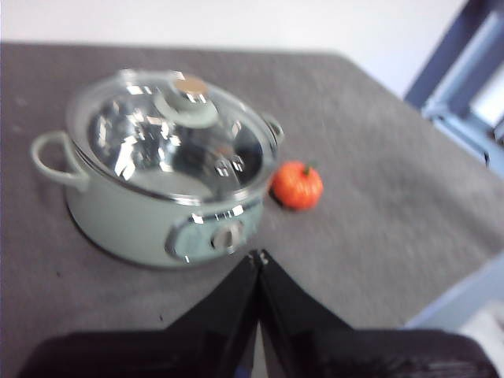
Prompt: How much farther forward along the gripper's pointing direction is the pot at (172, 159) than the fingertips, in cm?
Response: 40 cm

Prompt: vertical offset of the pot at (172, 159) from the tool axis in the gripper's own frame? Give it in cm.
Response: 7 cm down

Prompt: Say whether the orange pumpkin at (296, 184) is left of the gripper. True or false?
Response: false

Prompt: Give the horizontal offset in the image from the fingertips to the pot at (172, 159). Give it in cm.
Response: 13 cm to the left

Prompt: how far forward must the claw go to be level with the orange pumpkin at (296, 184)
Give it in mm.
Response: 415 mm

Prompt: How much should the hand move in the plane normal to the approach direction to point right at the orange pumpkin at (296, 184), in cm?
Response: 6 cm to the right; 12 cm down

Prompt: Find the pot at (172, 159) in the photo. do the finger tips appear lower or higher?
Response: lower

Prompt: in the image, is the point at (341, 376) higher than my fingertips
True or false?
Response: false

